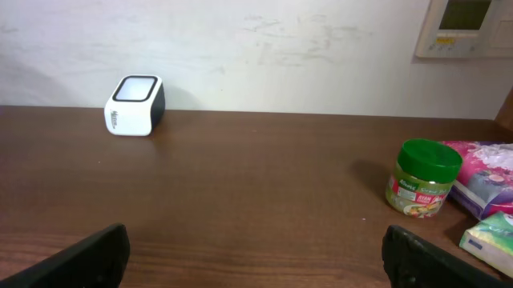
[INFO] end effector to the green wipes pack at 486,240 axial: 13.4 cm.
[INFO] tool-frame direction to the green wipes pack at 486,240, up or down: Down.
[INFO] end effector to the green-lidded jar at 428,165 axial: 18.7 cm.
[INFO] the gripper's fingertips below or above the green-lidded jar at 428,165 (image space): Below.
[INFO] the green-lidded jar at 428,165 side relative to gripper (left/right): Right.
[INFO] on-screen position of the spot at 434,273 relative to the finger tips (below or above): Below.
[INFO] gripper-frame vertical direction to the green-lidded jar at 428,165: Down.
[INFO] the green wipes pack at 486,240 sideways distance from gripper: 24.3 cm right.
